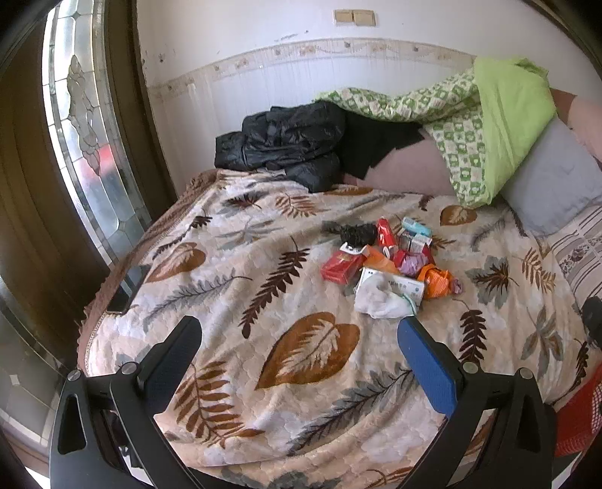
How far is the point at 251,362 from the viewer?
0.304 metres

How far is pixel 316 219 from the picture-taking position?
0.573 metres

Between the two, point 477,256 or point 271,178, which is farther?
point 271,178

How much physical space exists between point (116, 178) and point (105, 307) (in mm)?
671

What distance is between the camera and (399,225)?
0.541m

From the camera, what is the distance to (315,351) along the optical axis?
314mm

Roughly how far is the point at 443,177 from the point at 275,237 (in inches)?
23.34

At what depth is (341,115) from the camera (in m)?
0.697

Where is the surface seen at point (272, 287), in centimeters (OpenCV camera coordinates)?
(-5.2, 6.7, 41.9)

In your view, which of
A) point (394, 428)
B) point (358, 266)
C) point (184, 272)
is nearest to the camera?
point (394, 428)

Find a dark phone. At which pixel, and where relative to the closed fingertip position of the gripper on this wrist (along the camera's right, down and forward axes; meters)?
(126, 288), offset (-0.423, 0.056, 0.310)

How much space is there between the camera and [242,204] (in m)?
0.696

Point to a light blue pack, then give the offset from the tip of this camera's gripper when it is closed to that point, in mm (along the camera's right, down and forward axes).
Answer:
(416, 226), offset (252, -87, 330)

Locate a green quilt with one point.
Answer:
(484, 120)

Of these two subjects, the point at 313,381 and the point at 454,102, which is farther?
the point at 454,102

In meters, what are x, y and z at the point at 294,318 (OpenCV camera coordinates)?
(-0.010, 0.109, 0.363)

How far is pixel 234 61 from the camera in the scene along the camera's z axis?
0.754 meters

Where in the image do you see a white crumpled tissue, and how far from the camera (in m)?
(377,298), 0.321 m

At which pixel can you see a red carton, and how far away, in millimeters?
(340, 266), 411 millimeters

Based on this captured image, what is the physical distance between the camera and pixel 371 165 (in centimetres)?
70.5

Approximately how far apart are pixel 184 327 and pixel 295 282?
335mm

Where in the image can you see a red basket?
(578, 417)

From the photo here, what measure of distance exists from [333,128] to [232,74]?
59.3cm
